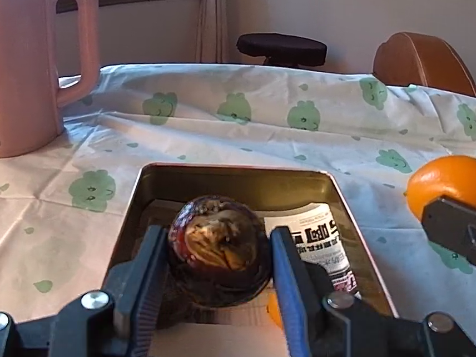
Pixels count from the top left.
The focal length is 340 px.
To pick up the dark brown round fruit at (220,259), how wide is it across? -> 3.3 centimetres
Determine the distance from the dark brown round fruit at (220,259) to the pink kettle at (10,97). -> 33.1 centimetres
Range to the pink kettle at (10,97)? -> 32.2 centimetres
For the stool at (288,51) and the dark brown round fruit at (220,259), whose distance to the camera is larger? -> The stool
